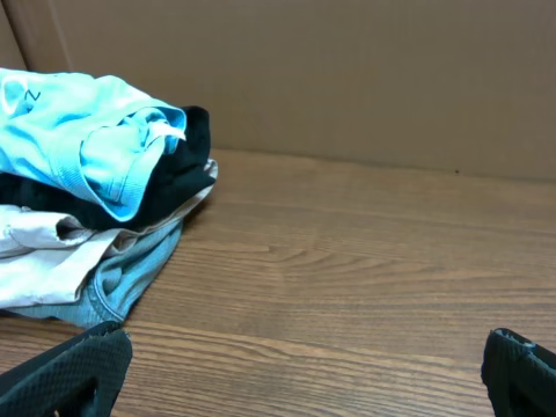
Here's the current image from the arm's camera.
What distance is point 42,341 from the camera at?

30.0 cm

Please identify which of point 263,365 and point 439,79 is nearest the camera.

Point 263,365

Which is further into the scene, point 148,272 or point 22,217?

Point 148,272

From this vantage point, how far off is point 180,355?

29.0 cm

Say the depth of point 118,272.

31.8 cm

